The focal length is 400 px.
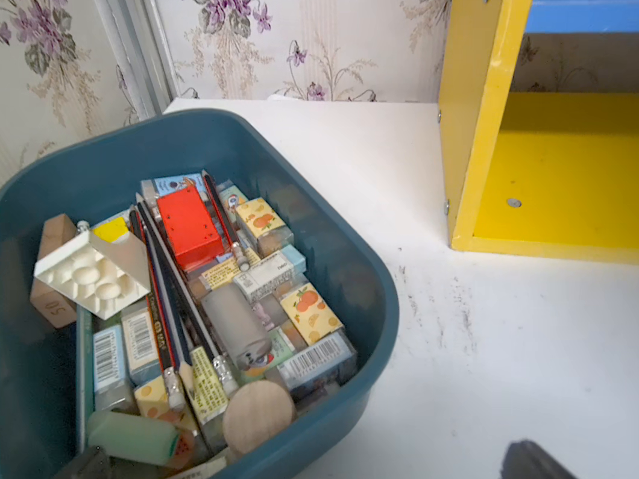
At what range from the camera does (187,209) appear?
0.27m

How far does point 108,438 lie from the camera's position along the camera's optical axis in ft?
0.55

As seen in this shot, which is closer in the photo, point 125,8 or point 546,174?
point 546,174

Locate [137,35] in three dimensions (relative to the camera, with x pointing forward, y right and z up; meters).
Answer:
(0.431, -0.197, 0.206)

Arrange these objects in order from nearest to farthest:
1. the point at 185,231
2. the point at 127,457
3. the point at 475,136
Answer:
the point at 127,457
the point at 475,136
the point at 185,231

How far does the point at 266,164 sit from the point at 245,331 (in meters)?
0.11

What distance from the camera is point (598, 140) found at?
1.091ft

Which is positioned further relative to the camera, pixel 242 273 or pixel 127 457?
pixel 242 273

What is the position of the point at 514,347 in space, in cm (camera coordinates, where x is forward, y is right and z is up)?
(22.4, 10.6, -5.5)

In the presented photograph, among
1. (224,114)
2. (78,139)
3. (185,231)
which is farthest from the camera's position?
(78,139)

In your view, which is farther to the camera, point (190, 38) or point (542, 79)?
point (190, 38)

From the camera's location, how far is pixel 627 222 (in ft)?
0.88

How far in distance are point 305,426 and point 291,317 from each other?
0.295 ft

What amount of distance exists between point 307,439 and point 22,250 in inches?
7.95

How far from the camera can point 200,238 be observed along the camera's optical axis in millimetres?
251

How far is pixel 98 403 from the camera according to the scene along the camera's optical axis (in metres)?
0.19

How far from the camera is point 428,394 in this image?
8.19 inches

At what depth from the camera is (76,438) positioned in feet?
0.59

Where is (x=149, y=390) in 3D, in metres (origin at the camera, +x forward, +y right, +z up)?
(0.198, -0.084, -0.069)

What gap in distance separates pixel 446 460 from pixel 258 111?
354 mm

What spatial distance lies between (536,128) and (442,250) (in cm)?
15.8

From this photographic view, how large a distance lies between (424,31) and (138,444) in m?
0.41

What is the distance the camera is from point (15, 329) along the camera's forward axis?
0.616 feet
